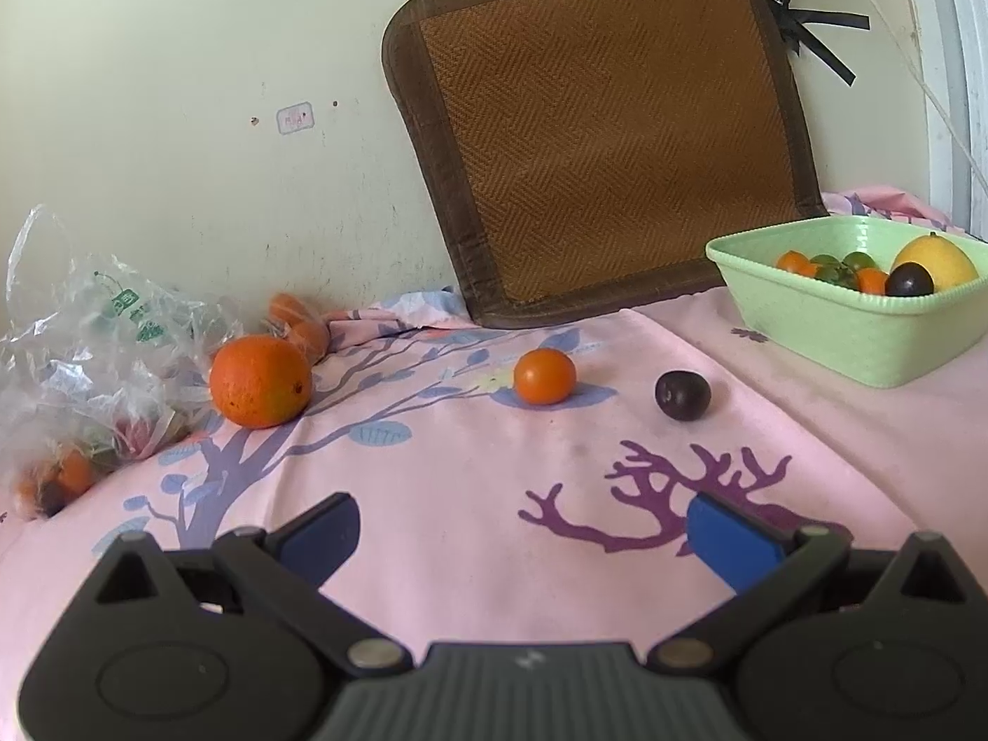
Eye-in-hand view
So how far is the small orange fruit near (545, 375) from the brown woven mat near (601, 132)? I need it in inches. Answer in JSON.
Answer: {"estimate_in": 11.0}
Please report the distance between the lens and the brown woven mat. I need it in inches. Answer in JSON.
Answer: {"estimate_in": 17.0}
Set the gripper width for the small orange fruit: how wide is it? I need it in inches. Answer in JSON.
Answer: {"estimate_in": 1.3}
Range to the light green basket? I need it in inches. Answer in JSON.
Answer: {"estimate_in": 9.5}
Which is farther out, the small orange fruit or the dark plum? Answer in JSON.
Answer: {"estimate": "small orange fruit"}
